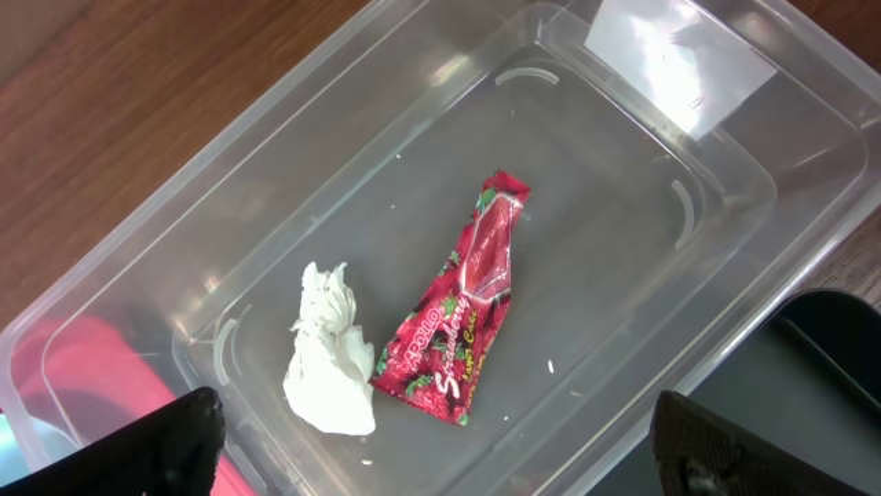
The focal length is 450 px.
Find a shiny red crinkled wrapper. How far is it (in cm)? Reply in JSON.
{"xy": [461, 324], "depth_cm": 24.6}
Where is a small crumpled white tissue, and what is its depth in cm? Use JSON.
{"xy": [328, 361], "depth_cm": 22.8}
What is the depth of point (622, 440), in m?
0.154
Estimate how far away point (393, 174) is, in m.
0.282
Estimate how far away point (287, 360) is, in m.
0.267
